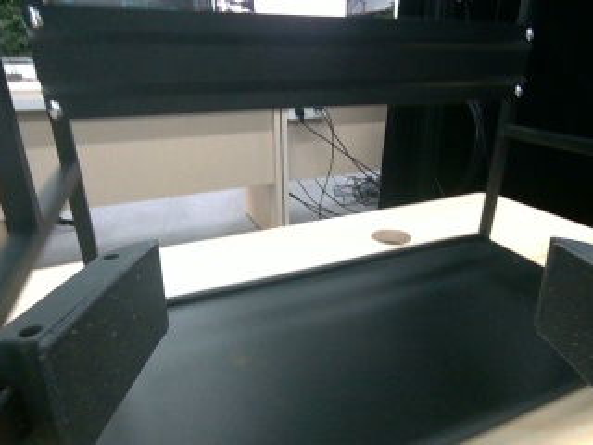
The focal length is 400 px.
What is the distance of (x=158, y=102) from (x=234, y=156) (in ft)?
4.324

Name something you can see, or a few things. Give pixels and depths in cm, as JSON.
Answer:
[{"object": "top shelf", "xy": [278, 60], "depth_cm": 26.2}]

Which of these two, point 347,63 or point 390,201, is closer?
point 347,63

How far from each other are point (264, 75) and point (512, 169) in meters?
1.227

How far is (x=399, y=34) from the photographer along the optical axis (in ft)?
0.916

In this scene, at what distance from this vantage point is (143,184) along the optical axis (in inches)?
58.05

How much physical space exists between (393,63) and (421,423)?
233mm

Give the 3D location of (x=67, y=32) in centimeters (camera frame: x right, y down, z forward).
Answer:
(-12.1, -10.1, 21.9)

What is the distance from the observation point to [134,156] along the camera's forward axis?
1.431m

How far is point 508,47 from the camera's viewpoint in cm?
31.4

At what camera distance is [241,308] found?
302 mm

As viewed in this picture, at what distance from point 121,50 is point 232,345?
0.189m

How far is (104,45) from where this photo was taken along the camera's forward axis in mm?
228

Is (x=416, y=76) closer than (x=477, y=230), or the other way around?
(x=416, y=76)

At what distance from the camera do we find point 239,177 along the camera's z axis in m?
1.582

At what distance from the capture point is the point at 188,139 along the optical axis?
1.471 m

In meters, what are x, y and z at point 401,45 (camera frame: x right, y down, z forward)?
(0.075, -0.126, 0.283)

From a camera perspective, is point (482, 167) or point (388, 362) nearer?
point (388, 362)
